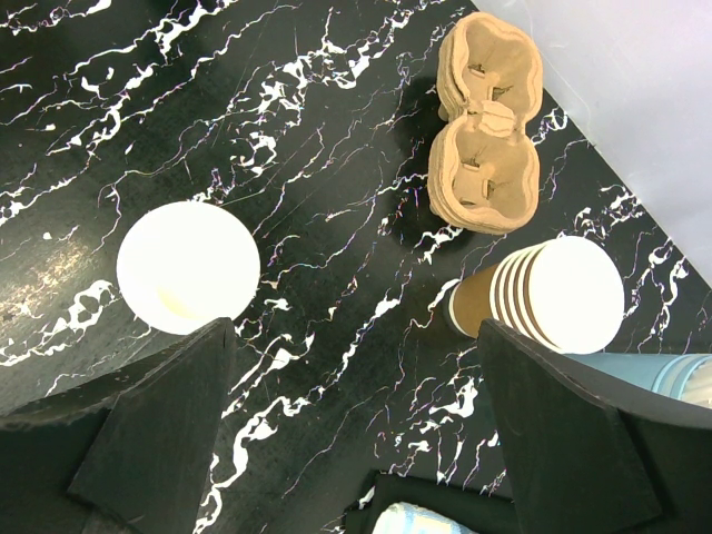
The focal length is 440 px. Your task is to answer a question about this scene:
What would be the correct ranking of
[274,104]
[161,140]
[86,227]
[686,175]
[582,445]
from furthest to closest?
[686,175] → [274,104] → [161,140] → [86,227] → [582,445]

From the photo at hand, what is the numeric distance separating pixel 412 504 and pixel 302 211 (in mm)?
277

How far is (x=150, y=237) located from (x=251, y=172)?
0.469 ft

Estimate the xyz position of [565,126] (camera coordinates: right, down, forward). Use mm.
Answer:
(253, -179, 533)

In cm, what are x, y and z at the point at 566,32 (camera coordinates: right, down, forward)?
(22.4, -25.9, 46.8)

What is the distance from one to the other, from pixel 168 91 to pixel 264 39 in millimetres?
108

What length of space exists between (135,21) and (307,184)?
0.683ft

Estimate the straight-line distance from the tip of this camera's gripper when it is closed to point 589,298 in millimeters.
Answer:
245

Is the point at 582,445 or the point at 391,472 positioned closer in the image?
the point at 582,445

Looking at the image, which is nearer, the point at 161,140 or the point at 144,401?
the point at 144,401

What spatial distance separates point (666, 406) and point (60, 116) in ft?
1.435

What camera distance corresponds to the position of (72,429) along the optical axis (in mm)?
66

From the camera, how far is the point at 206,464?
121 millimetres

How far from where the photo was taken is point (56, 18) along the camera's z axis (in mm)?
365

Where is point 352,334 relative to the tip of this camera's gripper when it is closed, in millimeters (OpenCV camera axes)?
(-6, 39, 258)

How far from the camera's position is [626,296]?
52.4 centimetres

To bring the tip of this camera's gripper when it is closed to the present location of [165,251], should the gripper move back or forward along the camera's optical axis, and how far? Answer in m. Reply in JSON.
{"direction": "forward", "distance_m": 0.135}

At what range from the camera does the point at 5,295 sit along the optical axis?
1.067ft

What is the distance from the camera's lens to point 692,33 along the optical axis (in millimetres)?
395

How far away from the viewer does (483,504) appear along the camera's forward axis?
40.9 cm

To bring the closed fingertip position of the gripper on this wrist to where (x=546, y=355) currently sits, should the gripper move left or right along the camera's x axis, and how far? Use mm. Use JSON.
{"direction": "right", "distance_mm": 48}

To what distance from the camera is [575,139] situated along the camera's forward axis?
0.534m

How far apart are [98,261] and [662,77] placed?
1.831ft

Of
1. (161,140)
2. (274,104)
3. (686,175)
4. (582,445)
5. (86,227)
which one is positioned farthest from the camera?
(686,175)

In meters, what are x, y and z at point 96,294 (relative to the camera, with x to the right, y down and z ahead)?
(-0.211, 0.018, 0.345)

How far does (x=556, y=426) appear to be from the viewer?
0.295 feet

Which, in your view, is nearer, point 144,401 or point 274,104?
point 144,401
